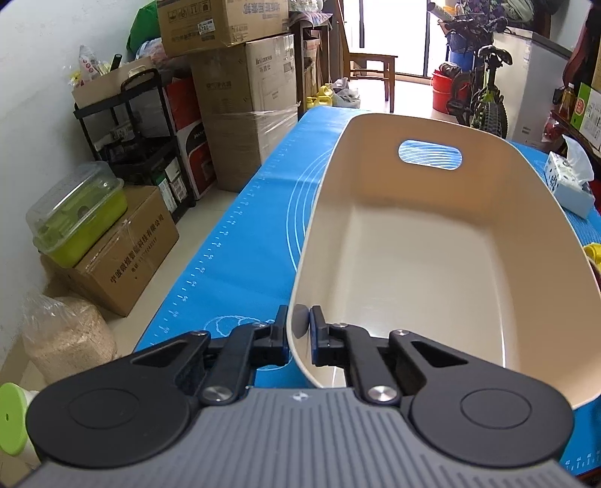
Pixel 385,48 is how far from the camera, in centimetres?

234.1 centimetres

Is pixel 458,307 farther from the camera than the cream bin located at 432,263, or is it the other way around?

the cream bin located at 432,263

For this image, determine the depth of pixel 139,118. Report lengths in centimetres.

86.5 centimetres

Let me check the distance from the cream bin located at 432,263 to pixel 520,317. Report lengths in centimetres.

11.1 centimetres

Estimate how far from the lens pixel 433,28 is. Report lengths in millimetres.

2003 millimetres

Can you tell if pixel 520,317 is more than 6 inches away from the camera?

yes

